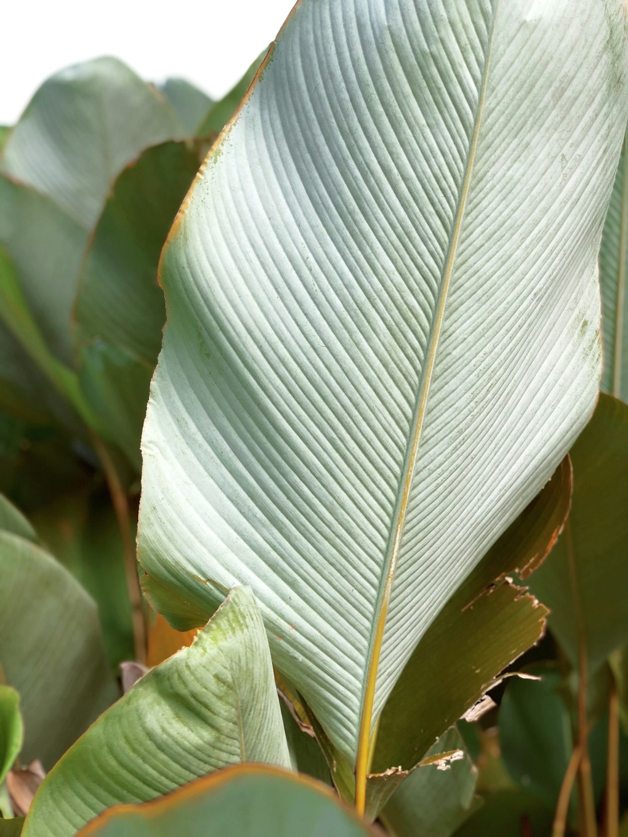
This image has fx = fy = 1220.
Question: Quick one: how much further out is the drooping leaf located at (128, 291) than the leaf central rib located at (414, 456)?
A) 66.6 cm
B) 27.5 cm
C) 42.8 cm
Answer: B

Question: Quick one: how much further out is the plant stem located at (127, 547) than the broad banana-like leaf located at (461, 648)?
A) 40.3 cm
B) 19.3 cm
C) 27.9 cm
D) 13.3 cm
Answer: C

Question: Quick one: how much further out is the point at (132, 400) than the point at (341, 645)?
A) 24.8 cm
B) 16.2 cm
Answer: A

Question: Estimate the camera's range to the point at (491, 103).
A) 19.6 cm
B) 51.9 cm
C) 31.9 cm
D) 12.0 cm
Answer: B

Question: How far does the point at (402, 301) lie from the point of view of this shot?
A) 52.7 cm
B) 35.3 cm
C) 23.7 cm
Answer: A

